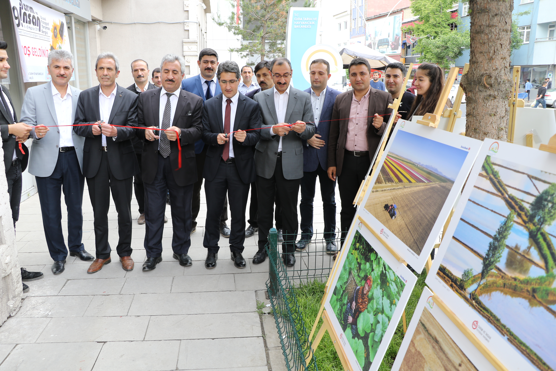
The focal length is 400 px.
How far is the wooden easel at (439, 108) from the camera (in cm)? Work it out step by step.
Edge pixels: (458, 67), (421, 124)
Real size: about 31.6 cm
Apparent size = sqrt((458 - 421)^2 + (124 - 67)^2) = 68 px
Depth = focal length * real size / apparent size = 400 * 31.6 / 68 = 185.9 cm
